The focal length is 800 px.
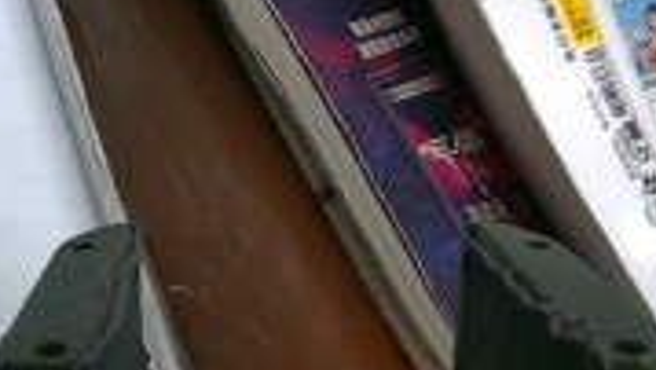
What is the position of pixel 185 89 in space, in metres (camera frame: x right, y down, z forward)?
(-0.034, -0.023, 0.189)

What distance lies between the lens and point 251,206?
180 mm

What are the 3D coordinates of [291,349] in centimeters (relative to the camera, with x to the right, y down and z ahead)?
(-0.8, 3.4, 16.4)

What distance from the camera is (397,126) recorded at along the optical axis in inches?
7.76

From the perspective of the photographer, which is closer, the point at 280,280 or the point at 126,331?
the point at 126,331

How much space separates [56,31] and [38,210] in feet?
0.145

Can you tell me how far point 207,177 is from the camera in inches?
6.98

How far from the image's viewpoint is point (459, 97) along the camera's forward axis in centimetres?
22.3

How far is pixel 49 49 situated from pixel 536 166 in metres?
0.127

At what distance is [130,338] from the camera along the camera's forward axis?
8.5 centimetres

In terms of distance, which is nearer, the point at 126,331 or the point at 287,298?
the point at 126,331

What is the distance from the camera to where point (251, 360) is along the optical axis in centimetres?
15.6

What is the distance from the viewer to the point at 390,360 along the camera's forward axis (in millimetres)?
178

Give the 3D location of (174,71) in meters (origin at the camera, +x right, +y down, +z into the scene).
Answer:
(-0.037, -0.027, 0.190)

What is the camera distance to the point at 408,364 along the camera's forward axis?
181mm

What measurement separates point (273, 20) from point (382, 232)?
0.056 metres

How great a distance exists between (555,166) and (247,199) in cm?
8.4

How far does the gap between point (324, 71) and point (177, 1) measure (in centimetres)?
4.6

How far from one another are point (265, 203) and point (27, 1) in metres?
0.074

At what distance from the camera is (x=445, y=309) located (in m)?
0.171

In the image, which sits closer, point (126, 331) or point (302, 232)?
point (126, 331)
